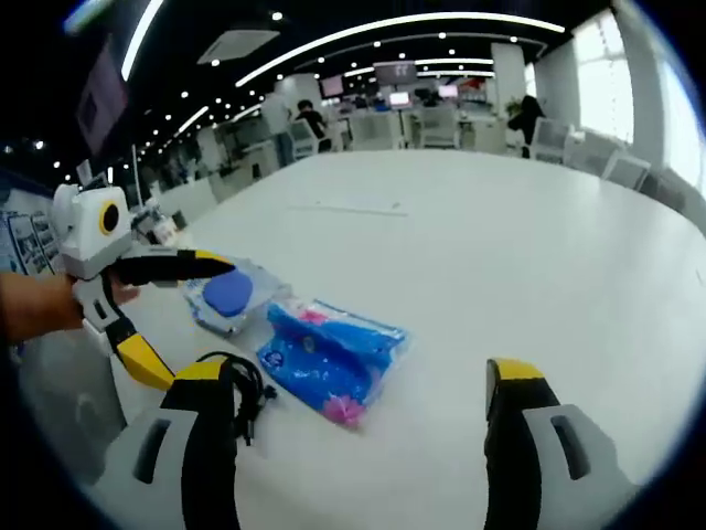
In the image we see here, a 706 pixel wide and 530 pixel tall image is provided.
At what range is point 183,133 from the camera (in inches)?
138.15

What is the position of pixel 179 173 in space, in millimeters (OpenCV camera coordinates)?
(-3766, -1835, 3623)

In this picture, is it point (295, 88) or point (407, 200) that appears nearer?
point (407, 200)

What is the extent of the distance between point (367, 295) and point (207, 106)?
596.6 cm

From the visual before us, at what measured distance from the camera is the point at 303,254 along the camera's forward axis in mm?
377

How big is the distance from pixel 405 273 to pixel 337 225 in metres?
0.19

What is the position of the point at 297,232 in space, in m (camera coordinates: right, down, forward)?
(-0.119, -0.056, 0.448)

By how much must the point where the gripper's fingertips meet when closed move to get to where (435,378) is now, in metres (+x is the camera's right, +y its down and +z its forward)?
(0.056, 0.047, 0.050)

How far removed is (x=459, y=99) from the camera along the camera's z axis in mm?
3919

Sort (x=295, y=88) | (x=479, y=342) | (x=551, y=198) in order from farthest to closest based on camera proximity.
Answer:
(x=295, y=88) → (x=551, y=198) → (x=479, y=342)

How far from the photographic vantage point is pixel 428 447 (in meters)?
0.13

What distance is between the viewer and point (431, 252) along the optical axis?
321 millimetres

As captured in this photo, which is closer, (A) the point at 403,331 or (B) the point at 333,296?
(A) the point at 403,331

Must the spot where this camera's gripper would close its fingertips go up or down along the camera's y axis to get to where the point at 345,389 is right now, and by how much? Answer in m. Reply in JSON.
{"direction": "down", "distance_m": 0.050}

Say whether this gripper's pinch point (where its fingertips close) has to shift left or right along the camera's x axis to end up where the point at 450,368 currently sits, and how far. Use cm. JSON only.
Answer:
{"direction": "right", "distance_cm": 7.2}

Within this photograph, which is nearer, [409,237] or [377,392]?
[377,392]

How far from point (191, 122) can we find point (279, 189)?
5.29 metres

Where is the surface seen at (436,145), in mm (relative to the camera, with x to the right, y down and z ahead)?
(1029, -1513, 2677)

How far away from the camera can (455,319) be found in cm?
22.4

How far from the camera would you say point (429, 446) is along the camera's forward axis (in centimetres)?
13.0

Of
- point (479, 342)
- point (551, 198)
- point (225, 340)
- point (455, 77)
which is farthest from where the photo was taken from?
point (455, 77)

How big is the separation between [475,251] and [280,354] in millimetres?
285

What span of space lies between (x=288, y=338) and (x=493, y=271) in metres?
0.26

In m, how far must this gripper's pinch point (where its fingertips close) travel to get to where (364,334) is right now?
0.08

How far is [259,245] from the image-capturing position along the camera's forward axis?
17.13 inches

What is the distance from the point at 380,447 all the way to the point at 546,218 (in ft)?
1.53

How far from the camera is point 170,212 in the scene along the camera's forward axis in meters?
1.57
